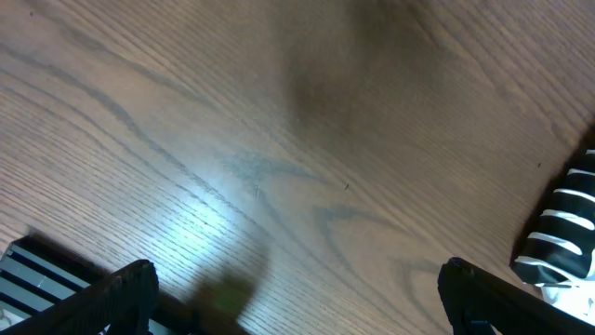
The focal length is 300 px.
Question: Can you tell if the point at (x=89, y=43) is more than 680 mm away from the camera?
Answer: no

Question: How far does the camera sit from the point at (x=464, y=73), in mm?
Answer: 324 mm

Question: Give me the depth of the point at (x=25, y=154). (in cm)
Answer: 29.5 cm

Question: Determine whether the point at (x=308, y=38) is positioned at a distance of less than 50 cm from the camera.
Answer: yes

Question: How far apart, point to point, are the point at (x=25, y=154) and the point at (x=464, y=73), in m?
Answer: 0.459 m

